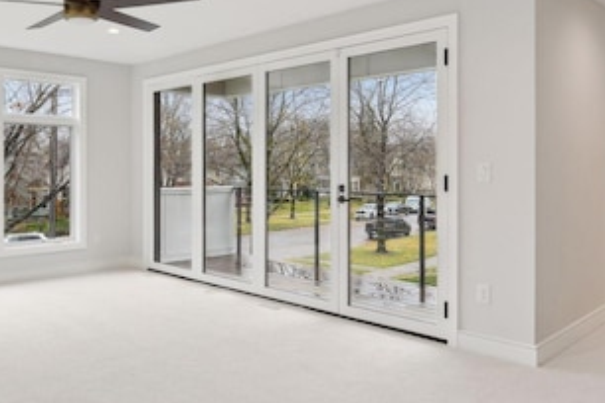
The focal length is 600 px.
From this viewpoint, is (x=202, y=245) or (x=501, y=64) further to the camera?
(x=202, y=245)

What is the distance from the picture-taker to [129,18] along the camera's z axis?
11.5 ft

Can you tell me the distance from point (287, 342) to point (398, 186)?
144cm

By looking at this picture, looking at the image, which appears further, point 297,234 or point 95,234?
point 95,234

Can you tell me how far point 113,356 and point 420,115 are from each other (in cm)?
272

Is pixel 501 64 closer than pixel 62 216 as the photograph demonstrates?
Yes

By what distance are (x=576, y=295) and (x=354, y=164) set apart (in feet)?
5.80

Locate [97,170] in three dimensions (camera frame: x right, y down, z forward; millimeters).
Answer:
(-2348, -352, 6579)

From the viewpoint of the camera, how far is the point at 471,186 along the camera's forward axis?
13.7ft

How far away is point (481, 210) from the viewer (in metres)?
4.14

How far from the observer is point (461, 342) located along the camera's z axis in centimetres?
424

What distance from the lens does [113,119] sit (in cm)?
672

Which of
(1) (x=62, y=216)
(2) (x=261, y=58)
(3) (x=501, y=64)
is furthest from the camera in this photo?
(1) (x=62, y=216)

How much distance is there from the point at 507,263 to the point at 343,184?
1387 millimetres

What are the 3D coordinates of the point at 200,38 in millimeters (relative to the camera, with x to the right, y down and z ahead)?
(-979, -1555, 5563)

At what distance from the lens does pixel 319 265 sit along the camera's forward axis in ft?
17.8

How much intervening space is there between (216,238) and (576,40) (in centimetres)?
357

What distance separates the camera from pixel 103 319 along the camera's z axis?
4.59 metres

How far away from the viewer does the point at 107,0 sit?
332 cm

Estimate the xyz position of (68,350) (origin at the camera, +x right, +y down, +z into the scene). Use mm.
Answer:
(-1541, 979, 3787)

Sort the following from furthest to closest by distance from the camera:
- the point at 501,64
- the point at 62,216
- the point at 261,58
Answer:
1. the point at 62,216
2. the point at 261,58
3. the point at 501,64

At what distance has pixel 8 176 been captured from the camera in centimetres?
589

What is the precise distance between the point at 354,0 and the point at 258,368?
2721 mm
